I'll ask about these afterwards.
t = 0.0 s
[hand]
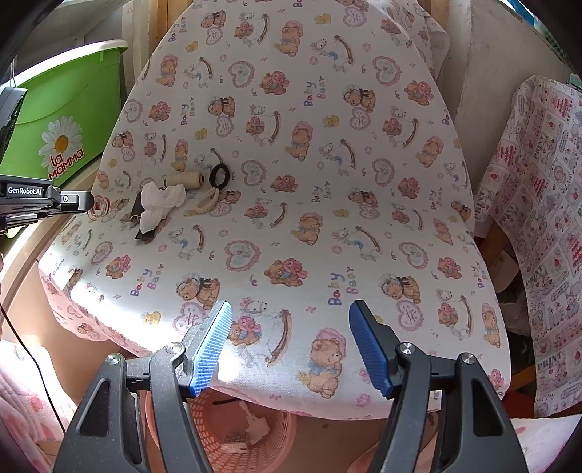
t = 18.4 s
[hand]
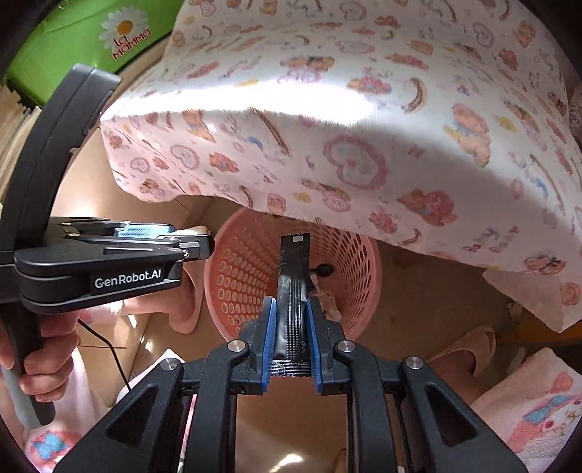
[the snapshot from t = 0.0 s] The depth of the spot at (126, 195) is 26.3 cm.
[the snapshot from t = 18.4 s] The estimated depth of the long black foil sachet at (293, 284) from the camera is 13.7 cm.
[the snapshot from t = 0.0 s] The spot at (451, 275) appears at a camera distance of 18.2 cm.
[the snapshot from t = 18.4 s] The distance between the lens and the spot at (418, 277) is 44.2 cm.
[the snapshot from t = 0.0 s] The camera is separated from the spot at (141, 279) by 16.7 cm.
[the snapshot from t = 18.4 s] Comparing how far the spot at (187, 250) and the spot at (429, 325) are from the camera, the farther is the spot at (429, 325).
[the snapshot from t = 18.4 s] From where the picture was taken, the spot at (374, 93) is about 9.0 cm away.
